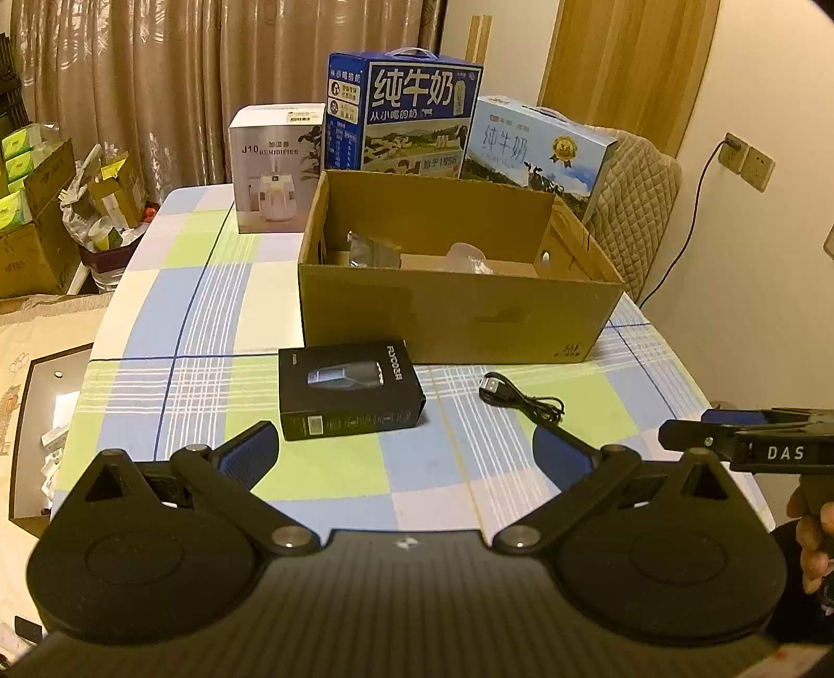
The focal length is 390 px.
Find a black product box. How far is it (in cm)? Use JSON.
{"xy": [345, 389], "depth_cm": 33.2}
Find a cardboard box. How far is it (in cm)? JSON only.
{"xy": [548, 300], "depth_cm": 36.4}
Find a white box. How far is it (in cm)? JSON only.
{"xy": [276, 140], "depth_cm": 46.3}
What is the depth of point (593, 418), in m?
0.39
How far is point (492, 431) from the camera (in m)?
0.37
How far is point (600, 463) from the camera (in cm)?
8.6
